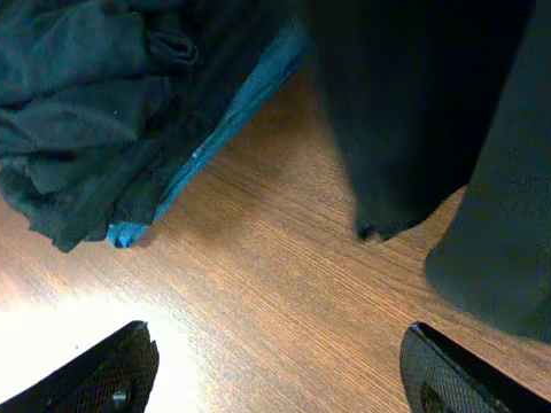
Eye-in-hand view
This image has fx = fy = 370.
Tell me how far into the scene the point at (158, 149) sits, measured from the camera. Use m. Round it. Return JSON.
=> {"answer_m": 0.29}
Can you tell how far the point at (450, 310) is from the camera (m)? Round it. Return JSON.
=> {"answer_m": 0.26}
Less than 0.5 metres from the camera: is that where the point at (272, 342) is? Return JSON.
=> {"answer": true}
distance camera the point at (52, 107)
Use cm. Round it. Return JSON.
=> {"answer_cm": 25}
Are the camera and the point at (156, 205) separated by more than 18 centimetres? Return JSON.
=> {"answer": true}
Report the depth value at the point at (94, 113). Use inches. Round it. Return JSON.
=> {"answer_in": 9}
